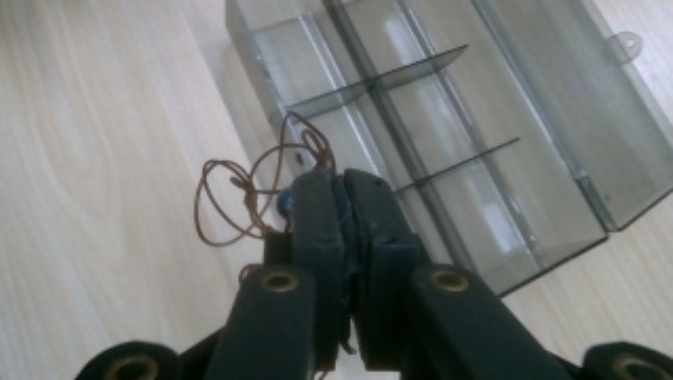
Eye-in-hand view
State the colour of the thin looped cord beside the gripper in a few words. Reddish brown
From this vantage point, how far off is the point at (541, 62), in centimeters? roughly 30.3 cm
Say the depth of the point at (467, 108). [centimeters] roughly 27.8 cm
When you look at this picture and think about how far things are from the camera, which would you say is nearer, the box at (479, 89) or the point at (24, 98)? the point at (24, 98)
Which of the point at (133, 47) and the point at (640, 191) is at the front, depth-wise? the point at (133, 47)
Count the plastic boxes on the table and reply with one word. One
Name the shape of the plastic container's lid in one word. Rectangular
